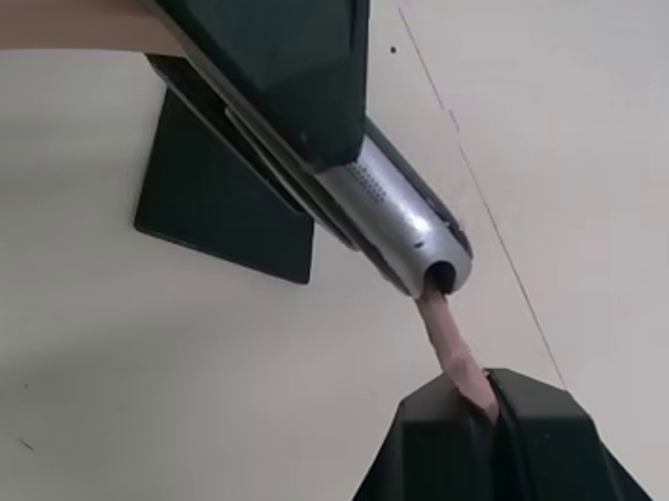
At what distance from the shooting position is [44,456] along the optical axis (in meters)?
0.16

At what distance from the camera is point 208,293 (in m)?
0.19

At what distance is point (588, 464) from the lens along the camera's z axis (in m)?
0.07

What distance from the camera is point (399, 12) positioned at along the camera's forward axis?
29.6cm

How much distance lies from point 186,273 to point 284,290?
0.03 m

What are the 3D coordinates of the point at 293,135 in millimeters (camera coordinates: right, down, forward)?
(-4, -11, 71)

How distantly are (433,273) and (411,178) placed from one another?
0.47 inches

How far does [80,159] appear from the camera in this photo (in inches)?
7.29

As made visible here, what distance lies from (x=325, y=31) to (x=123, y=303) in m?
0.13

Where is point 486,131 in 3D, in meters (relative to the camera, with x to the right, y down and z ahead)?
(0.063, -0.049, 0.306)

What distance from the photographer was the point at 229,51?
67 millimetres

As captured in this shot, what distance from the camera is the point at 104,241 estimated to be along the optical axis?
18.2 cm

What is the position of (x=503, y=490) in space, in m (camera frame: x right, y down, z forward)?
(0.017, 0.024, 0.070)

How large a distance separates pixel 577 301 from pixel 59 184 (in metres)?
0.21

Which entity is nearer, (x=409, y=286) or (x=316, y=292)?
(x=409, y=286)

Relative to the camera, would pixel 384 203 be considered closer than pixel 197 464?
Yes

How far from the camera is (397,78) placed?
0.28 m

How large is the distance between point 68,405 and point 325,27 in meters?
0.13

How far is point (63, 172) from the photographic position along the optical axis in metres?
0.18

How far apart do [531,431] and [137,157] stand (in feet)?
0.49
